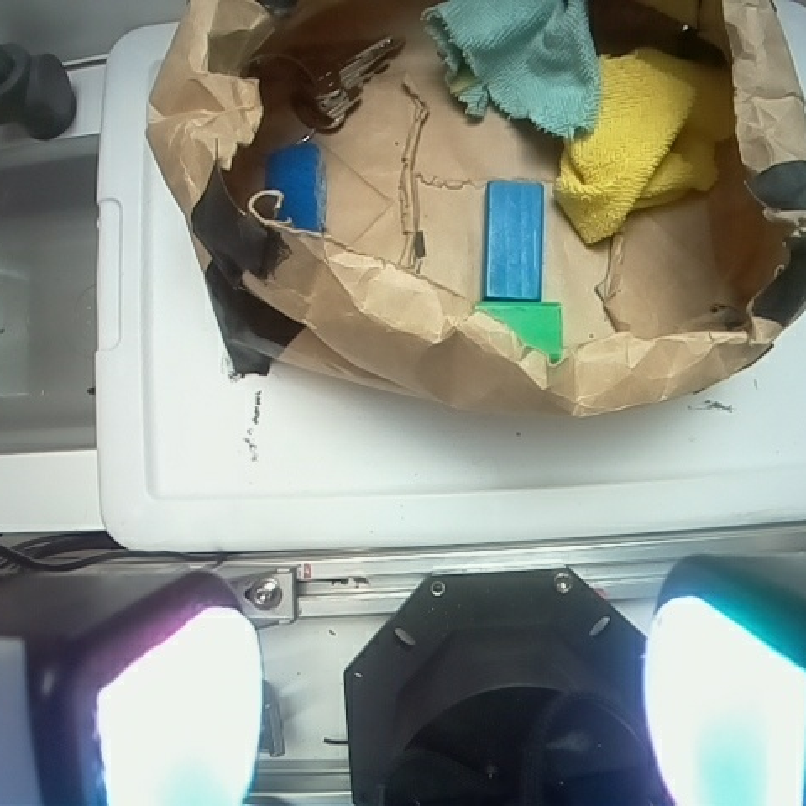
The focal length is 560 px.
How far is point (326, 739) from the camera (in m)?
0.27
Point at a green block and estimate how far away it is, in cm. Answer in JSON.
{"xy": [533, 319], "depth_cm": 27.0}
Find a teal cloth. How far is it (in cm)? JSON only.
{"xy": [518, 54], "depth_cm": 26.4}
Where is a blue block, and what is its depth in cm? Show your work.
Pixel: (514, 202)
Edge pixels: (513, 299), (515, 182)
Apparent span = √((515 − 513)² + (299 − 182)²) = 117 px
Actual span ≈ 6.0 cm
Depth = focal length × actual span / apparent span = 560 × 6.0 / 117 = 28.7 cm
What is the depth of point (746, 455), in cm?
27.2
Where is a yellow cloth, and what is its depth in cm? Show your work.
Pixel: (667, 108)
Edge pixels: (616, 230), (677, 59)
Apparent span = √((677 − 616)² + (230 − 59)²) = 182 px
Actual span ≈ 8.3 cm
Depth = focal length × actual span / apparent span = 560 × 8.3 / 182 = 25.5 cm
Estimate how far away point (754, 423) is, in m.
0.27
